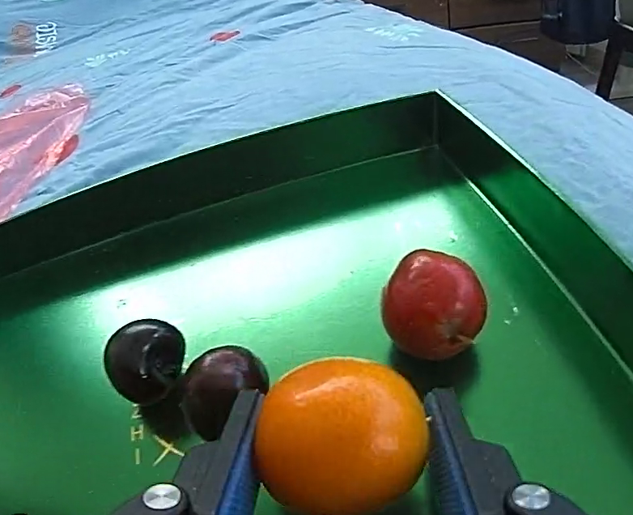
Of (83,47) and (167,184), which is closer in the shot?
(167,184)

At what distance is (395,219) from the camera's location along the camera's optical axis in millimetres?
214

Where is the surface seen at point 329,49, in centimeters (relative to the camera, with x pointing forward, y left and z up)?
(44.0, -1.1, 19.5)

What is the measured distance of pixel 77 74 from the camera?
1.995ft

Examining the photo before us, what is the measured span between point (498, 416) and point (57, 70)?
0.791 metres

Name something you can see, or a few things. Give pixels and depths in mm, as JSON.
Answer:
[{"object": "orange", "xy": [341, 439], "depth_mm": 93}, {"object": "green tray", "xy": [530, 184], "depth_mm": 174}]

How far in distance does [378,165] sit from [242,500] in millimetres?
192

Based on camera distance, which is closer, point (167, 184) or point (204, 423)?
point (204, 423)

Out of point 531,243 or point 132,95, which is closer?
point 531,243

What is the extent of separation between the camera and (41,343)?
196 mm

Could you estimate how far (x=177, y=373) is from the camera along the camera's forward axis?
0.519ft

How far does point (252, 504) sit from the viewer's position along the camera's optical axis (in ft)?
0.312

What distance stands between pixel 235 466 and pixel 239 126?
10.40 inches

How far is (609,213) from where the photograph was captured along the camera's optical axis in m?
0.180

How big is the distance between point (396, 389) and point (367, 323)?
71mm

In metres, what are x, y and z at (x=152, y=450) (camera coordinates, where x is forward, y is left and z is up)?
(0.147, 0.054, -0.062)

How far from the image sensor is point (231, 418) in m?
0.105

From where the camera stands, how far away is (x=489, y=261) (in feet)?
0.602
